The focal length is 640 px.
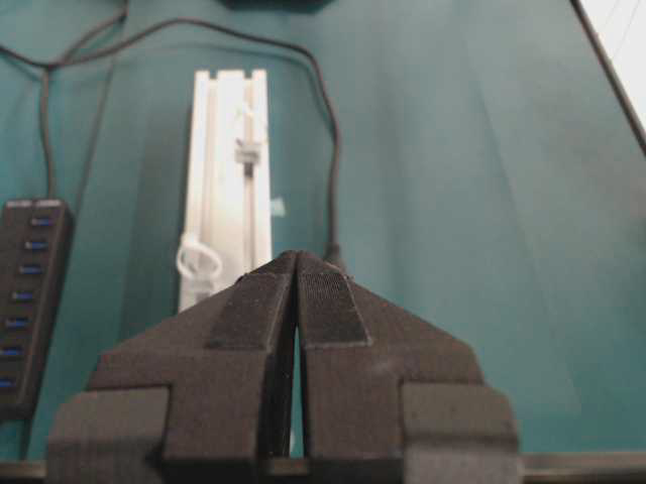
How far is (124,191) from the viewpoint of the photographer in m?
0.50

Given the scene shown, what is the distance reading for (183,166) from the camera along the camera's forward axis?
514 millimetres

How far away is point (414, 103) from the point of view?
1.879ft

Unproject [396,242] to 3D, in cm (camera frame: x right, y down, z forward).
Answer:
(6.3, 0.3, 47.2)

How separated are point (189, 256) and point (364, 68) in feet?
0.97

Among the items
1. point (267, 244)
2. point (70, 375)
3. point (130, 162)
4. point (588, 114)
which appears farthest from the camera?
point (588, 114)

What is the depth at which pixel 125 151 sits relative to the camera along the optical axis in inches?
20.60

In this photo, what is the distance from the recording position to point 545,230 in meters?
0.48

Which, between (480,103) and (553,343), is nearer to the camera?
(553,343)

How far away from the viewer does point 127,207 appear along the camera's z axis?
486 millimetres

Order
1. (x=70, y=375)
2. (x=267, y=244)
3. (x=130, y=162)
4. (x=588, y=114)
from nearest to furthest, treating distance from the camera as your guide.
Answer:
(x=70, y=375) < (x=267, y=244) < (x=130, y=162) < (x=588, y=114)

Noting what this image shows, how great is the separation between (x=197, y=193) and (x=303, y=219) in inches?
3.17

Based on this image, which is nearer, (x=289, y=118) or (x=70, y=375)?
(x=70, y=375)

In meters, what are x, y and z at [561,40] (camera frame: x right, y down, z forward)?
(0.253, -0.200, 0.646)

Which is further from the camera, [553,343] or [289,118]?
[289,118]

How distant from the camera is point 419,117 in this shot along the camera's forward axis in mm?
561

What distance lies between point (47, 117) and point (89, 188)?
0.323 ft

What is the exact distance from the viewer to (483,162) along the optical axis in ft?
1.73

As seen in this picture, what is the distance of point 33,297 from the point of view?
415mm

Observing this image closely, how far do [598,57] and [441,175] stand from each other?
0.24 metres

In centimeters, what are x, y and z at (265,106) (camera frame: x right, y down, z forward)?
(-3.6, -10.7, 51.9)

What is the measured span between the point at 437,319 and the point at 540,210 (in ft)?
0.45

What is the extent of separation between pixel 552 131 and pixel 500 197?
3.93 inches
